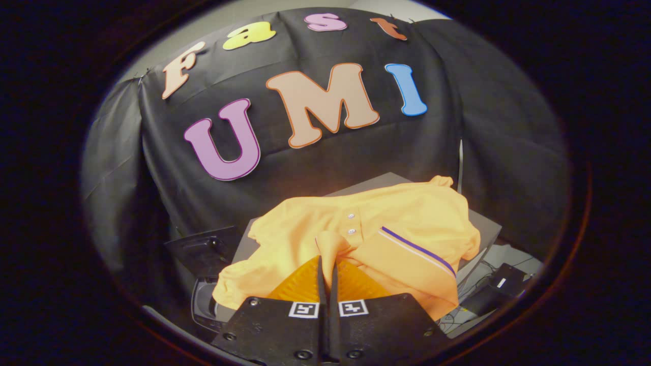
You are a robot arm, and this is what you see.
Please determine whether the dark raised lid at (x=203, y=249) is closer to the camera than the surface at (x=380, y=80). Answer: Yes.
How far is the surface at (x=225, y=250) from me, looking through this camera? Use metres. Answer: 0.370
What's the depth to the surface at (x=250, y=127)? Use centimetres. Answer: 44.9
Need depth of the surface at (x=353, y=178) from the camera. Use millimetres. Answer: 594
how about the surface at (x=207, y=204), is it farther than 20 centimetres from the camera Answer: Yes.
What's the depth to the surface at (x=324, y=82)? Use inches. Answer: 17.1
